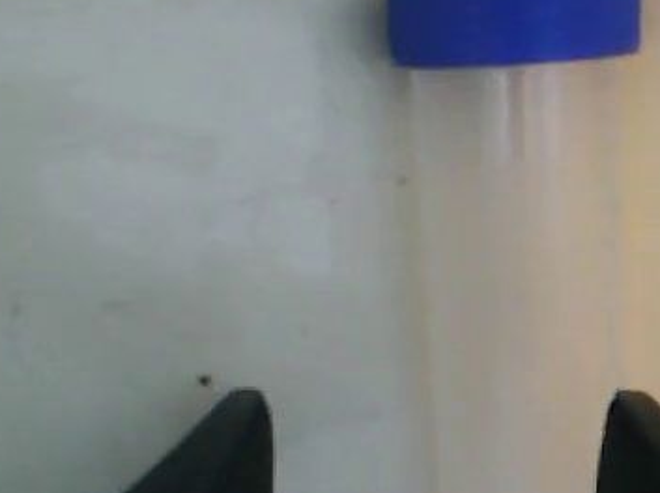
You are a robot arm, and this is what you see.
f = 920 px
**Question:** What's the offset between my fingertips and the translucent tube, per axis of my own frame? Reply in plain English.
**Answer:** 1.0 cm to the right, 3.6 cm up and 2.3 cm forward, gripper frame.

